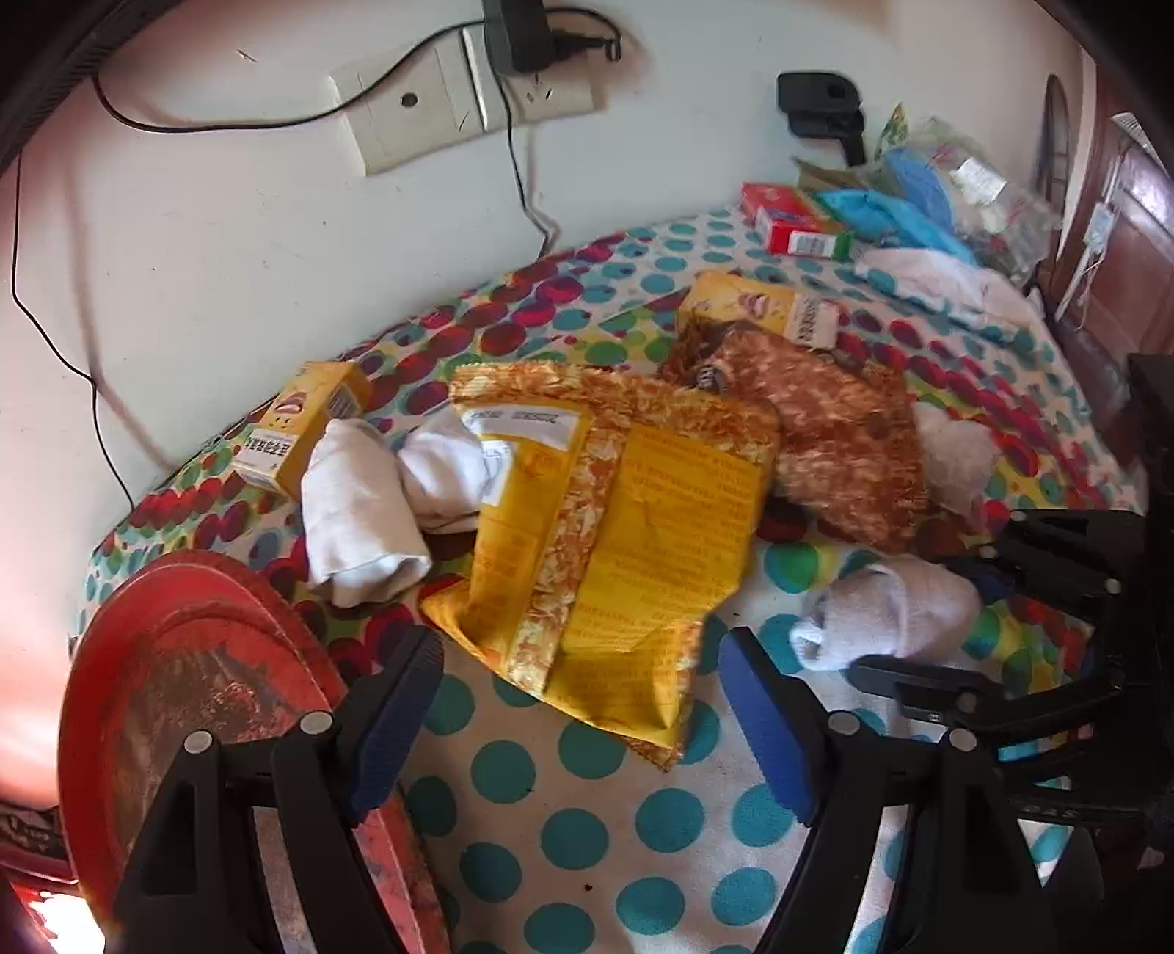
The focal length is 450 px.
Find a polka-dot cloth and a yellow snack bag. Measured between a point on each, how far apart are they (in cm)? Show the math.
Polka-dot cloth: at (556, 842), depth ≈ 12.6 cm
Yellow snack bag: at (621, 505), depth ≈ 12.0 cm
Offset in the image plane ≈ 12.0 cm
Depth offset = 12.6 - 12.0 = 0.6 cm
Straight-line distance = sqrt(offset in the image plane^2 + depth offset^2) = sqrt(12.0^2 + 0.6^2) = 12.0 cm
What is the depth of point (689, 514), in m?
0.12
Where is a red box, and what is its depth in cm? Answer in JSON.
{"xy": [789, 220], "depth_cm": 27.6}
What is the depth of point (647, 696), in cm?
12.8
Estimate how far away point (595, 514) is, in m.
0.12
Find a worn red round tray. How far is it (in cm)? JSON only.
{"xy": [230, 674], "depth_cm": 17.0}
